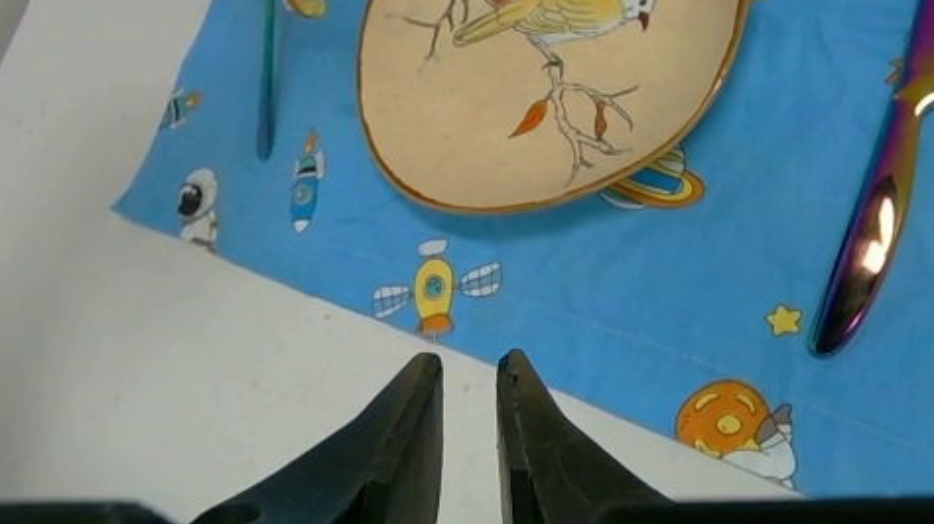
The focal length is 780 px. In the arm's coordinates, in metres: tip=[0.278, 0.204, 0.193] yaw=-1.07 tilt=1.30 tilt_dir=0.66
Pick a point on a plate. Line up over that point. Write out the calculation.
Plate: pixel (556, 14)
Where the gripper would land: (710, 466)
Offset right in the image ~ -0.042 m
Offset up in the image ~ 0.206 m
Image right, in the arm's axes = (cos(yaw), sin(yaw)) = (cos(-1.07), sin(-1.07)) = (0.480, -0.877)
Image up, in the arm's axes = (-sin(yaw), cos(yaw)) = (0.877, 0.480)
Move = offset right * image right + offset up * image up = -0.042 * (0.480, -0.877) + 0.206 * (0.877, 0.480) = (0.161, 0.136) m
Goal = tip + move = (0.278, 0.204) + (0.161, 0.136) = (0.439, 0.340) m
Distance to move = sqrt(0.161**2 + 0.136**2) = 0.211 m
Lined up before the move (within 0.02 m)? 0.211 >= 0.02, so no
